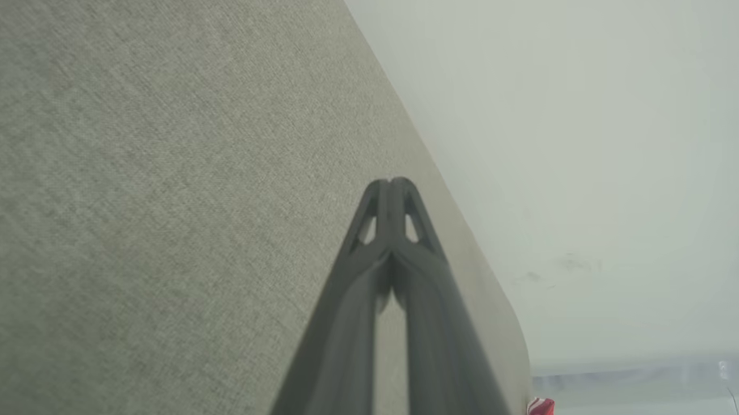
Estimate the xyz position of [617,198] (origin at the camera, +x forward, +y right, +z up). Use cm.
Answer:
(74.0, 48.9, 1.5)

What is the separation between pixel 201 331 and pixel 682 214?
891 mm

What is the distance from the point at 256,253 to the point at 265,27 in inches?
5.83

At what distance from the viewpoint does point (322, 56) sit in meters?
0.314

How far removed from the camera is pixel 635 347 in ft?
3.454

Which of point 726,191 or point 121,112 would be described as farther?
point 726,191

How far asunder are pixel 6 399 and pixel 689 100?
2.654ft

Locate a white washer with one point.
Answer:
[670,414]

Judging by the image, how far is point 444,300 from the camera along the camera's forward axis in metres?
0.073

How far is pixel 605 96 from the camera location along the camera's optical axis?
606 millimetres

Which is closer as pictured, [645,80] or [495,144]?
[645,80]

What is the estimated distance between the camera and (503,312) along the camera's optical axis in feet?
1.958

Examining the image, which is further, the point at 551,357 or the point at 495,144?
the point at 551,357

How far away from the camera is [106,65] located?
16.5 cm

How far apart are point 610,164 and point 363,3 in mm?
527

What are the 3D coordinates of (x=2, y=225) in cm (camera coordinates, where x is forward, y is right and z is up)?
(13.2, -11.4, -0.5)

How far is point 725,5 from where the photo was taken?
478mm

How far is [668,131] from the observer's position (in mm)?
625
